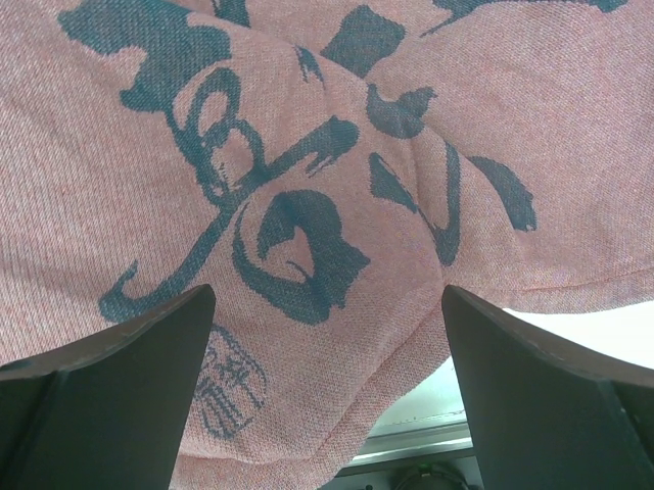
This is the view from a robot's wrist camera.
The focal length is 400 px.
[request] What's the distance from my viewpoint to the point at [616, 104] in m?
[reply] 0.279
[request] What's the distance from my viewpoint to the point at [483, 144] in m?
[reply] 0.292
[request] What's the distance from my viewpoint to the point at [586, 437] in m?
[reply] 0.067
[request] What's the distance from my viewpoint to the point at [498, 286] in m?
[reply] 0.298
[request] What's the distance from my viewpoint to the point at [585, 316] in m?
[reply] 0.319
